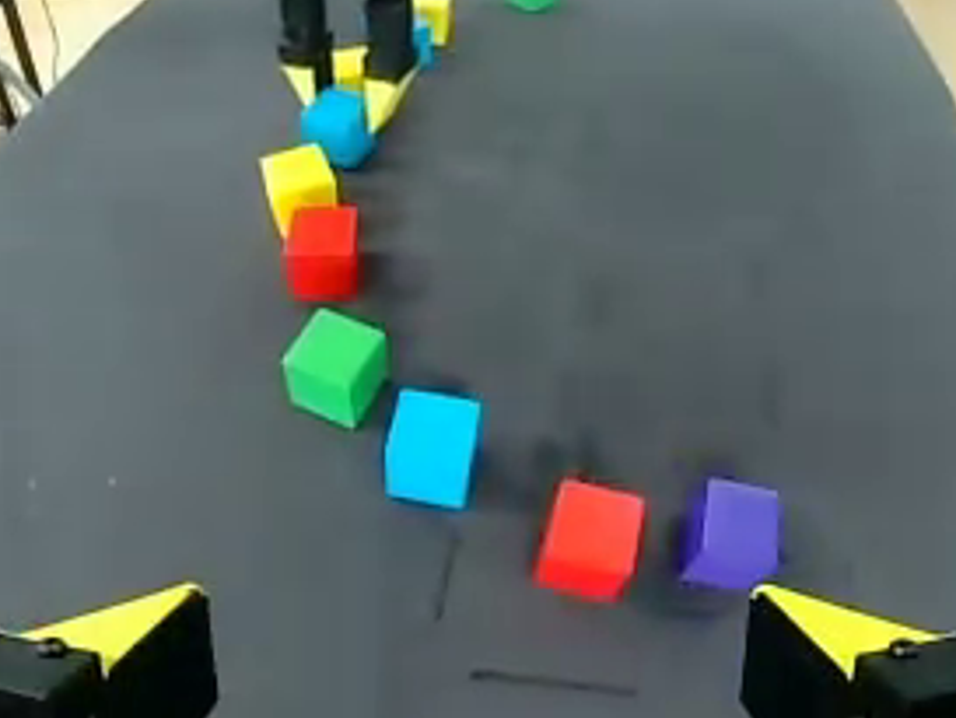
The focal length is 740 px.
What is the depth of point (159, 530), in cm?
25.4
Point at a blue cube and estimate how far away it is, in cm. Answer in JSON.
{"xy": [432, 432], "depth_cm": 25.7}
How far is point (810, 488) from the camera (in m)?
0.286
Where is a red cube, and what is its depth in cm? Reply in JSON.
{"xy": [597, 530], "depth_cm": 24.0}
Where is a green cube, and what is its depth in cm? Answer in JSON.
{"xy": [337, 362], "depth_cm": 27.3}
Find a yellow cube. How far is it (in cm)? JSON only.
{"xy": [299, 180], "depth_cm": 33.5}
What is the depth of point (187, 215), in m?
0.358
